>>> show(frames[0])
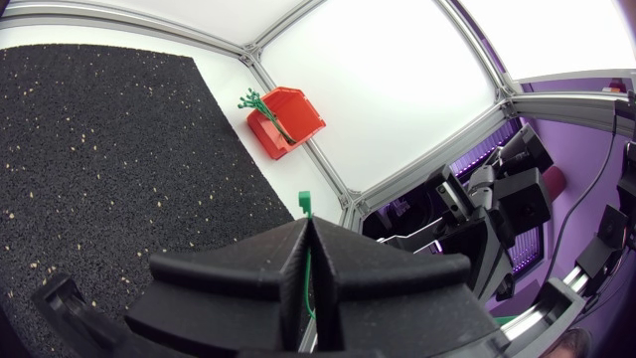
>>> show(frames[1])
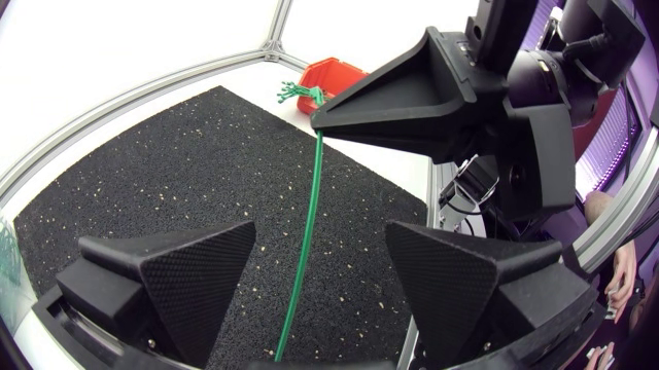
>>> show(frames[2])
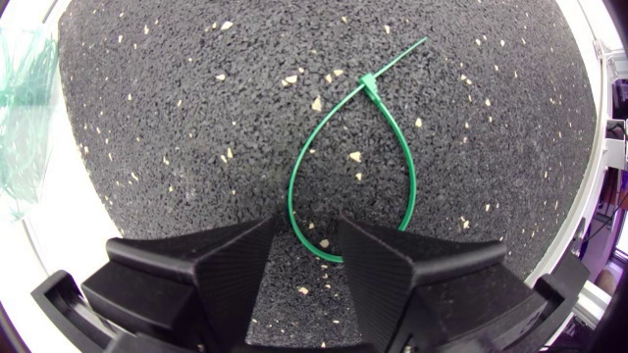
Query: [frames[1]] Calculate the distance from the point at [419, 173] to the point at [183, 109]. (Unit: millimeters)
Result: 594 mm
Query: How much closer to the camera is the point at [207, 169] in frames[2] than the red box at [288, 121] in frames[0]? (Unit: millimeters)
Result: 593 mm
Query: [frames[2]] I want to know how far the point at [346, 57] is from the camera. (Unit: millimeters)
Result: 104 mm
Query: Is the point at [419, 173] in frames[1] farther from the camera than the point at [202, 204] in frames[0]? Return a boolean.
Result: True
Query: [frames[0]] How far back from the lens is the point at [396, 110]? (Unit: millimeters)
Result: 734 mm
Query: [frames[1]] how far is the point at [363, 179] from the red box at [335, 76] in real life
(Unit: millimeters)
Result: 379 mm
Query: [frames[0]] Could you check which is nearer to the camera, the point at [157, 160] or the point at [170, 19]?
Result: The point at [157, 160]
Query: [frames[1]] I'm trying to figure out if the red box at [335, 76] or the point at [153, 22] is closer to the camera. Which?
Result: The point at [153, 22]
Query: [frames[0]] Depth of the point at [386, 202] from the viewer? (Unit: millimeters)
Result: 777 mm
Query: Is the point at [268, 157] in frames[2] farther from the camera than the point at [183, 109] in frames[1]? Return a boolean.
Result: False
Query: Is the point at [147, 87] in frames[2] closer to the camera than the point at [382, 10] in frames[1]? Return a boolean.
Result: True
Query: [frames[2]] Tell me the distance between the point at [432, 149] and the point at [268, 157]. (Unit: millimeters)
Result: 88 mm
